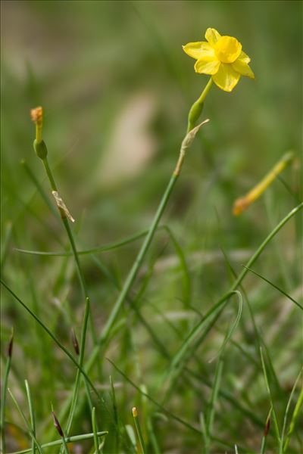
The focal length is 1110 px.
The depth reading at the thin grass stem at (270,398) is 15.5 in.
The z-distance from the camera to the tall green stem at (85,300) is 15.9 in.
